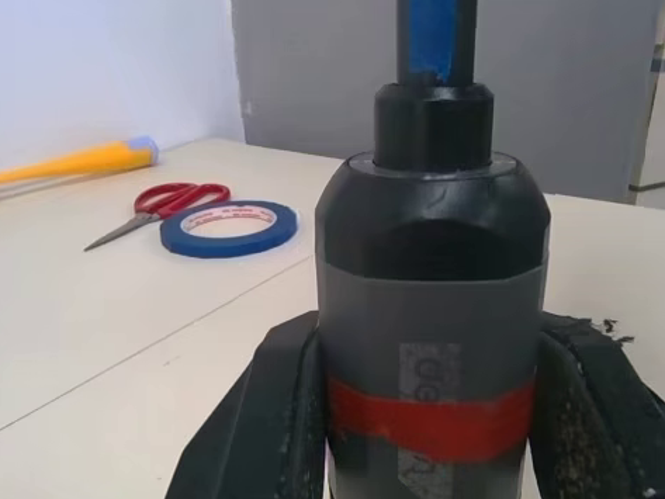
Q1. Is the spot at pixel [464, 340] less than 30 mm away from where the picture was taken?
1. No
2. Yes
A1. 1. No

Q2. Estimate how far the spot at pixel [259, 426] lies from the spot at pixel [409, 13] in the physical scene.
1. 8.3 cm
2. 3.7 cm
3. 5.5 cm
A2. 3. 5.5 cm

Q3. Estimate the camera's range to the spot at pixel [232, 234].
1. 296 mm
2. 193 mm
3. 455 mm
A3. 3. 455 mm

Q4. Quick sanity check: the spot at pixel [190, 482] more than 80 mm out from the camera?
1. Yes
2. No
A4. 2. No

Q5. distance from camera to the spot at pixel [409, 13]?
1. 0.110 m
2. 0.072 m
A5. 2. 0.072 m

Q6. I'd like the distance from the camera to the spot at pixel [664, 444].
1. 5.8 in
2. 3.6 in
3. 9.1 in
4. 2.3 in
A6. 4. 2.3 in

